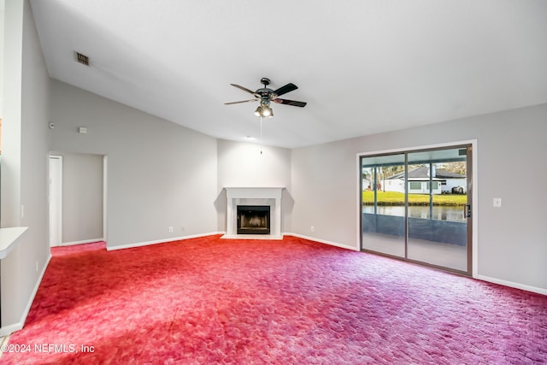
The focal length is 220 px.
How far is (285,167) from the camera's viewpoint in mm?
6441

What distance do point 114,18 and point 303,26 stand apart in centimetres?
212

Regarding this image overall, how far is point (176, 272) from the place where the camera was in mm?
3586

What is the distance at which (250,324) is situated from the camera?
7.32 feet

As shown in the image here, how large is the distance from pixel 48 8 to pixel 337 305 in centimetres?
478

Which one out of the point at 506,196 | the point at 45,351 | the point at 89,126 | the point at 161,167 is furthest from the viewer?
the point at 161,167

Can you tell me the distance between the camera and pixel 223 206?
641 cm

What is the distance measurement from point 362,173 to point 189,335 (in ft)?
14.0

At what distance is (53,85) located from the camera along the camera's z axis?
4.26 meters

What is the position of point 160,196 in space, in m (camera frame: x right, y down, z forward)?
(-2.80, 0.34, 5.46)

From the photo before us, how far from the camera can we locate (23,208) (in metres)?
2.37

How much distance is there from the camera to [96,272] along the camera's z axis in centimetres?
358

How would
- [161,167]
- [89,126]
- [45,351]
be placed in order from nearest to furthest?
[45,351], [89,126], [161,167]

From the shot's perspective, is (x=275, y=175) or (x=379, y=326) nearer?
(x=379, y=326)

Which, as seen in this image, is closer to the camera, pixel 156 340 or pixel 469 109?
pixel 156 340

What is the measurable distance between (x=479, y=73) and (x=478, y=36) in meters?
0.68

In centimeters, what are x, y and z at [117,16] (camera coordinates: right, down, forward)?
(-170, -181, 241)

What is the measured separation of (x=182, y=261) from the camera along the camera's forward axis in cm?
411

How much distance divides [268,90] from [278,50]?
492 mm

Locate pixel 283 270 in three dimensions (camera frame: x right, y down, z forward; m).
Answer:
(0.16, 1.46, 3.66)

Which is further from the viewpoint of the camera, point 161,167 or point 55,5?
point 161,167

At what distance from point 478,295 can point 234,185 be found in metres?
5.33

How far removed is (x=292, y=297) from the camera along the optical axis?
277 centimetres
